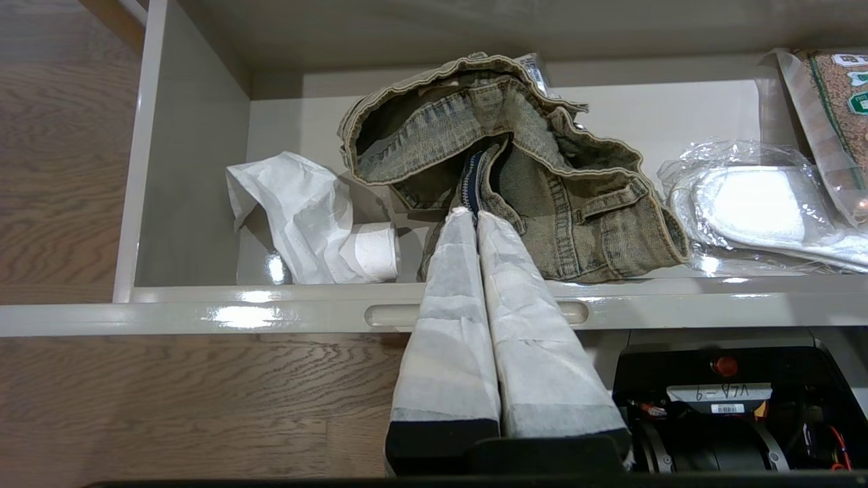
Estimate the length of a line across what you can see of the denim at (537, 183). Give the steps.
Physical size ~ 21.7 cm
Edge pixels: (385, 88), (670, 266)
Size in pixels = sqrt((670 - 385)**2 + (266 - 88)**2) = 336 px
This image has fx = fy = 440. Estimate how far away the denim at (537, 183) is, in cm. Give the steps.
Depth = focal length * physical size / size in pixels = 440 * 21.7 / 336 = 28.4 cm
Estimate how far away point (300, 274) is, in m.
0.382
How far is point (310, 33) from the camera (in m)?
0.445
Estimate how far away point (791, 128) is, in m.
0.472
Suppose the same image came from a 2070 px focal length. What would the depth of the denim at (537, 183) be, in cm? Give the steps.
Depth = focal length * physical size / size in pixels = 2070 * 21.7 / 336 = 133.7 cm
